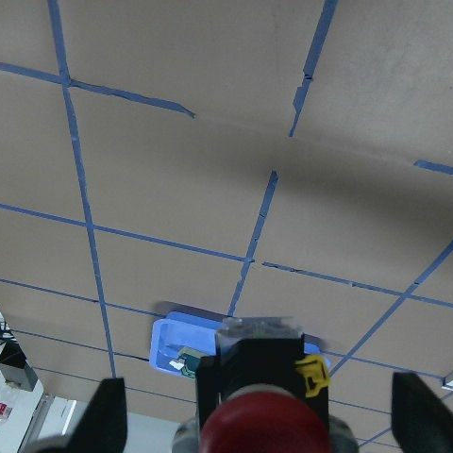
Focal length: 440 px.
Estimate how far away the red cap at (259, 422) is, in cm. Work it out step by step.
Actual size ~ 3.4 cm
Edge pixels: (206, 422), (322, 422)
Size in the image = 322 - 206 = 116 px
Depth = focal length * actual size / size in the image = 440 * 3.4 / 116 = 12.9 cm
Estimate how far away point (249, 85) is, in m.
0.424
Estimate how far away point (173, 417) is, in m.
1.340
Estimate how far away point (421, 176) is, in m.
0.474
